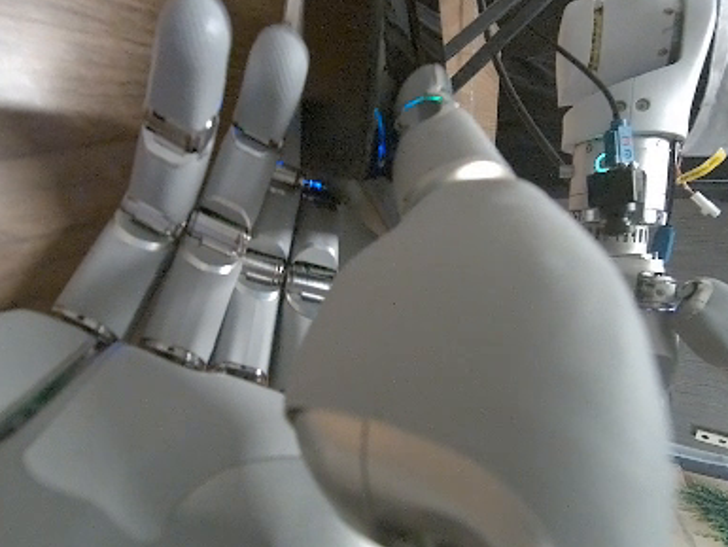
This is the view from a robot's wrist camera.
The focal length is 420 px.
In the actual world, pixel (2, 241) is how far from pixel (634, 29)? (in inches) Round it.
15 inches.
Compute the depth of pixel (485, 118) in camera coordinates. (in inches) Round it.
26 inches.
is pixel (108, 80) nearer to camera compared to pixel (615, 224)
Yep.
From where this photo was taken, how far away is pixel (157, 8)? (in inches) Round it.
5 inches.
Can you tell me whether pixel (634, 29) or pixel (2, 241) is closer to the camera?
Pixel (2, 241).
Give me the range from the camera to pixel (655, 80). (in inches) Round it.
12 inches.
